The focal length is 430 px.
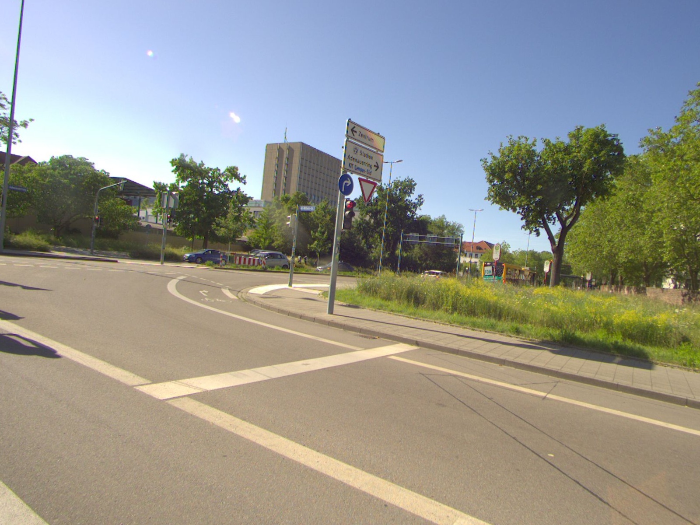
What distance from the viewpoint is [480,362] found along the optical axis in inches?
334

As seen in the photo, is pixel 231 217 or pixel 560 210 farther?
pixel 231 217

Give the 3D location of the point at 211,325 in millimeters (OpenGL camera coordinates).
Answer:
(-2887, -1272, -9220)

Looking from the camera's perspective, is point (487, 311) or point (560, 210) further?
point (560, 210)

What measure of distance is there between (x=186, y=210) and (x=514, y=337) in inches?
1876

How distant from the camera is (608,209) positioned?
4537 cm

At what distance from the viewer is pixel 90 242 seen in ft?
147

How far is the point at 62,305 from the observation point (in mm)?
9440

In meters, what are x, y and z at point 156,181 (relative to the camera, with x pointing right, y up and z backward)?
(-22.87, 9.18, -53.35)

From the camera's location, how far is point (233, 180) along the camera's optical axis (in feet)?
188

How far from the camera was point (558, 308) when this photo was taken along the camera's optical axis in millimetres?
13790

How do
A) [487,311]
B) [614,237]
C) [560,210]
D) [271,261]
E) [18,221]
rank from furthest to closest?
[18,221]
[614,237]
[271,261]
[560,210]
[487,311]

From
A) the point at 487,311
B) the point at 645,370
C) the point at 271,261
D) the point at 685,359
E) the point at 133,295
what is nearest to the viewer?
the point at 645,370

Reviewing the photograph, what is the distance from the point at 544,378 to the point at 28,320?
8930mm

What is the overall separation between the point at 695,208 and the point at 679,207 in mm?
5832

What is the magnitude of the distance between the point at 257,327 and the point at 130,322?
2.45 meters

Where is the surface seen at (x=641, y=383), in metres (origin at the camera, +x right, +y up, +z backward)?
(5.29, -2.11, -7.44)

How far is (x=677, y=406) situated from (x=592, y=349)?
3.52 meters

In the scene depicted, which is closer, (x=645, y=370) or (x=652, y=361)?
(x=645, y=370)

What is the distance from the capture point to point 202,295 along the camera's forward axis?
47.6 feet

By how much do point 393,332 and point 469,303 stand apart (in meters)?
4.45

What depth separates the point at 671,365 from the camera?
29.8 feet

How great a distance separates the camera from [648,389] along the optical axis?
280 inches
